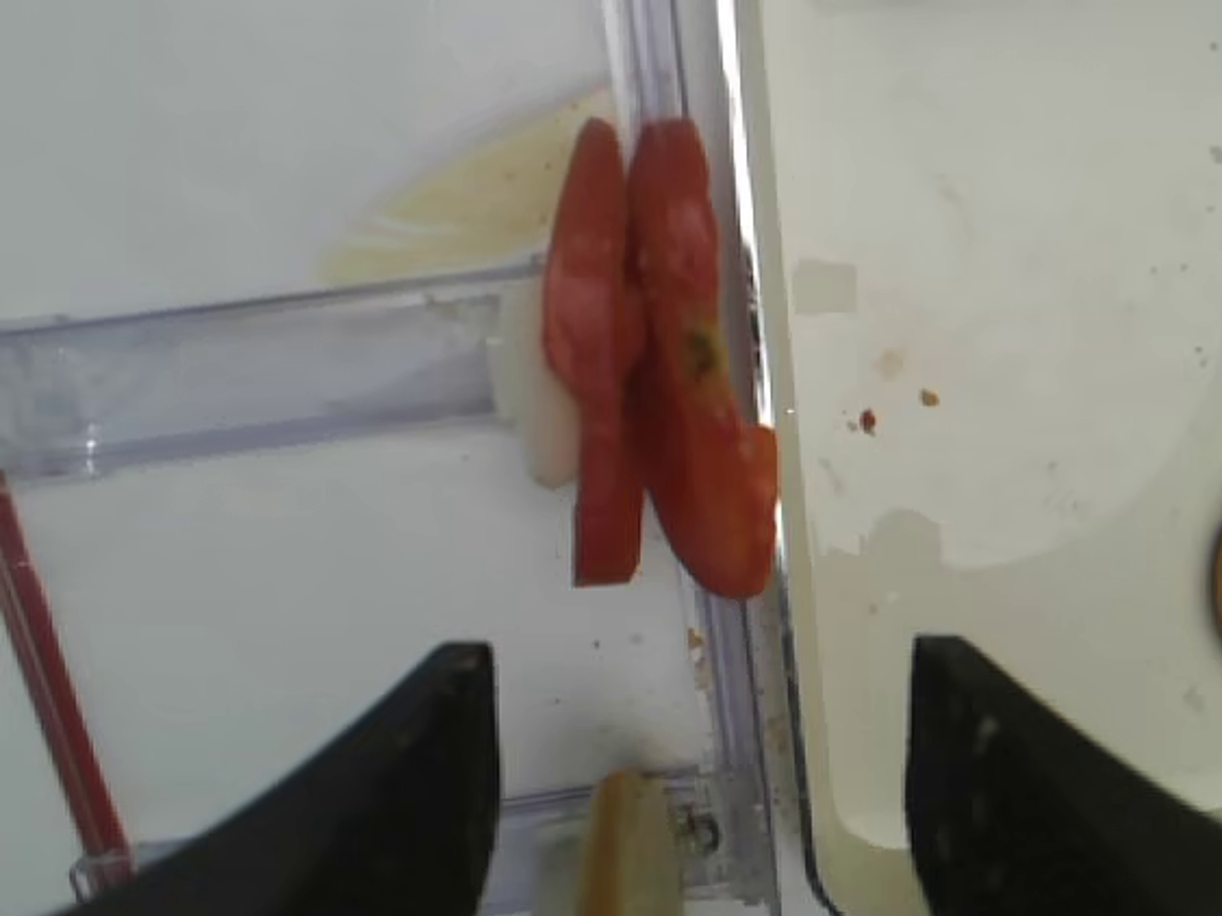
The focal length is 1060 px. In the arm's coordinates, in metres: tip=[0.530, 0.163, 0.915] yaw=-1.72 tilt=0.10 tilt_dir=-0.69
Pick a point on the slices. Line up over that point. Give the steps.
Slices: pixel (654, 359)
Where the gripper would land: (675, 492)
Error right in the picture ≈ -0.004 m
Error up in the picture ≈ 0.025 m
Picture right, in the arm's axes = (cos(yaw), sin(yaw)) = (cos(-1.72), sin(-1.72)) = (-0.149, -0.989)
Picture up, in the arm's axes = (-sin(yaw), cos(yaw)) = (0.989, -0.149)
Move = error right × picture right + error up × picture up = -0.004 × (-0.149, -0.989) + 0.025 × (0.989, -0.149) = (0.025, 0.000) m
Target = tip + move = (0.530, 0.163) + (0.025, 0.000) = (0.555, 0.163) m
Length of the move = √(0.025² + 0.000²) = 0.025 m
Lined up before the move (within 0.02 m)? 0.025 ≥ 0.02, so no
